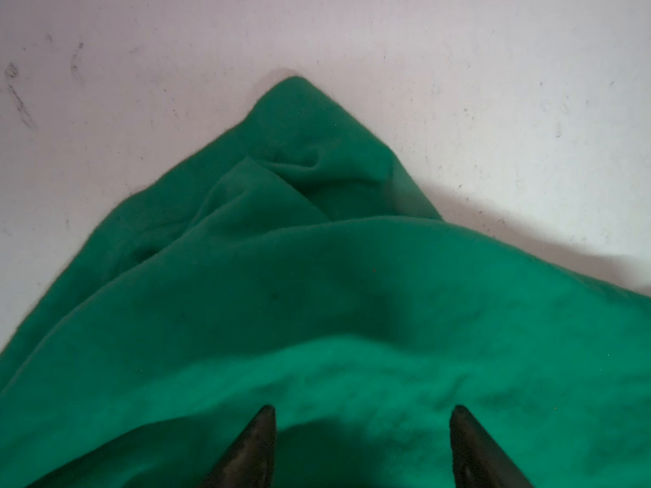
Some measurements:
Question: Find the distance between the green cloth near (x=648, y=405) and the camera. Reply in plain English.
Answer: Close to 13.1 cm.

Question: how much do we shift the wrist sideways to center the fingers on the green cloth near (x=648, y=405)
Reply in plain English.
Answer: Close to 12.8 cm to the right.

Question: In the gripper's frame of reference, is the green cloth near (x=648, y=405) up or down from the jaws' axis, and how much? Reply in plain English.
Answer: Go 2.6 cm down.

